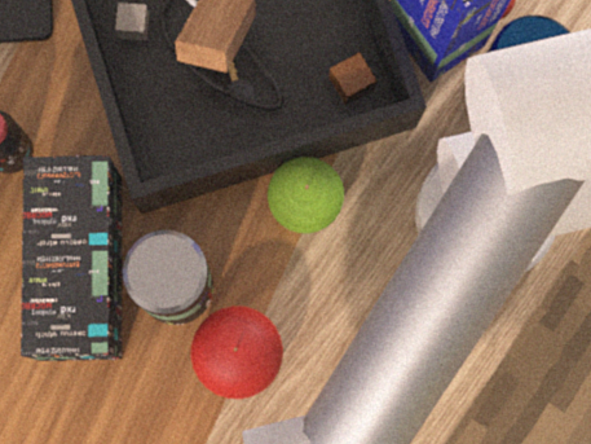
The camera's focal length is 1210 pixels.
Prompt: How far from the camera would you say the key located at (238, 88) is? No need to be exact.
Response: Approximately 43 in.

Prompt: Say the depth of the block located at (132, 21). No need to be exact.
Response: Approximately 43 in.

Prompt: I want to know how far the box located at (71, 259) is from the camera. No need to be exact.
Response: Approximately 39 in.

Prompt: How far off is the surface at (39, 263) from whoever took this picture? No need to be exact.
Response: Approximately 39 in.

